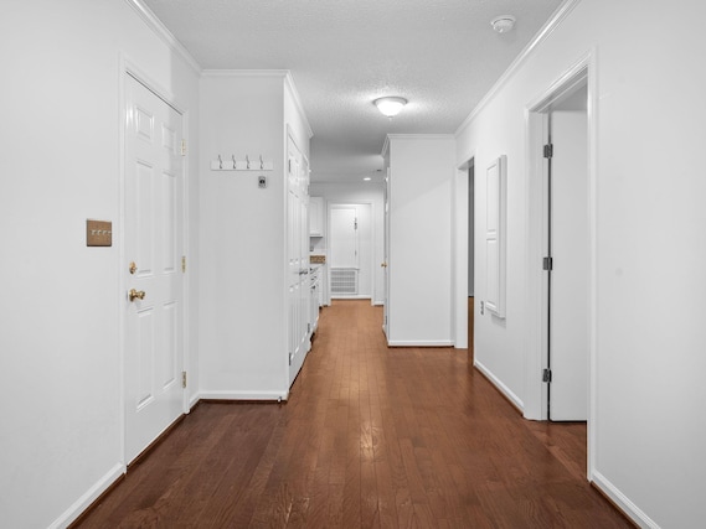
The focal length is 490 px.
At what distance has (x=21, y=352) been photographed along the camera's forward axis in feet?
5.76

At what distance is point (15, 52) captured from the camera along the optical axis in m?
1.72

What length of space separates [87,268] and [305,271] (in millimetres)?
3125

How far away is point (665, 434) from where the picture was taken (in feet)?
6.01

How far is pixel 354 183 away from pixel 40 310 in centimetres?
863

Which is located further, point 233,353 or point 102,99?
point 233,353

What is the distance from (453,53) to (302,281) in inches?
101

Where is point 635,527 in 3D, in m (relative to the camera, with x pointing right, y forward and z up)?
(1.17, 2.01, -1.09)

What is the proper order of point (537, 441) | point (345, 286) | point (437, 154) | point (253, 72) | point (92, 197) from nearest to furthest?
point (92, 197)
point (537, 441)
point (253, 72)
point (437, 154)
point (345, 286)

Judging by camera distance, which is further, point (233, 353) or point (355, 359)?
point (355, 359)

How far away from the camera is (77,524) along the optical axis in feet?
6.75

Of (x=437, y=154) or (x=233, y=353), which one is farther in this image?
(x=437, y=154)

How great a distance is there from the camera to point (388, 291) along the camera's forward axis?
5840 mm

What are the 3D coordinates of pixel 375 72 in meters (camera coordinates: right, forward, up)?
(0.17, 3.78, 1.49)

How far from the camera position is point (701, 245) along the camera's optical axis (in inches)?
64.7

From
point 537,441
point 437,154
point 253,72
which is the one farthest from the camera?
point 437,154

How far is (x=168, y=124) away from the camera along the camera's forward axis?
312 centimetres

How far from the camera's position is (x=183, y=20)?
9.51 ft

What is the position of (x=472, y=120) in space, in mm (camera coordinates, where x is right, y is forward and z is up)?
(1209, 4939, 1459)

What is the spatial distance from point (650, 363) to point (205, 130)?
10.7 ft

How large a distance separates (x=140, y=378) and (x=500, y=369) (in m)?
2.75

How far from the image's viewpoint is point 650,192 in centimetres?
192

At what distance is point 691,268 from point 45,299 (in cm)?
237
